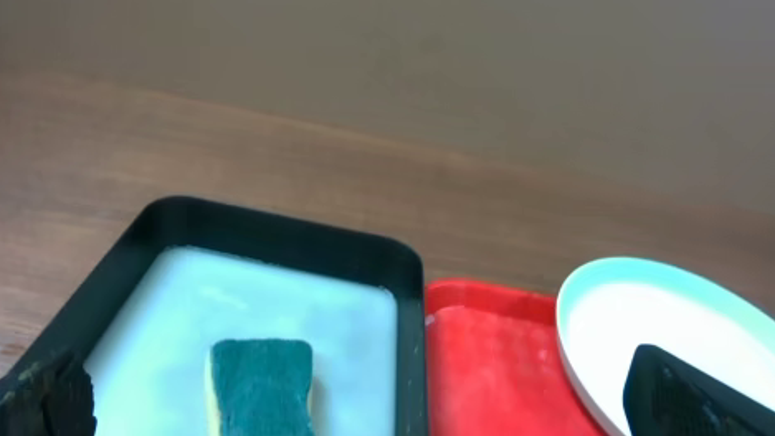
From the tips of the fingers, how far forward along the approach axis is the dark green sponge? around 5.2 inches
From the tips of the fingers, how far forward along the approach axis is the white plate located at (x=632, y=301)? around 9.8 inches
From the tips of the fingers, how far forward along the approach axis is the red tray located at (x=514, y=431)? around 5.5 inches
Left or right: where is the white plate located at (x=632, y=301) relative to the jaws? right
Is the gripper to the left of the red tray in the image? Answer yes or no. yes
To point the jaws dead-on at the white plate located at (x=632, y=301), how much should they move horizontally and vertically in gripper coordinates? right: 8.0 inches / down: 7.1 inches
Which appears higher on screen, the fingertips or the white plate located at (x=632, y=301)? the white plate located at (x=632, y=301)
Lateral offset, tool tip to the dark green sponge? left: 1.9 inches
